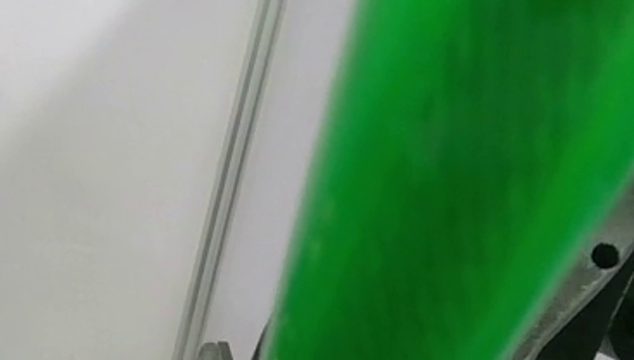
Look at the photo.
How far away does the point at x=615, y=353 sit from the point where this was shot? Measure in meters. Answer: It's 0.338 m away.
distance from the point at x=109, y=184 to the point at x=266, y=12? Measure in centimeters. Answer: That's roughly 35.7 cm.
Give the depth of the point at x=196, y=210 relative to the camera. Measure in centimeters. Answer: That's 109.0 cm.
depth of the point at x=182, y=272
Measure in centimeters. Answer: The depth is 109.3 cm.
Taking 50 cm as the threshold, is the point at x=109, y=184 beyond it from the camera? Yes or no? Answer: Yes.
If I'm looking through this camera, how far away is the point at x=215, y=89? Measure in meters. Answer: 1.072 m or so.
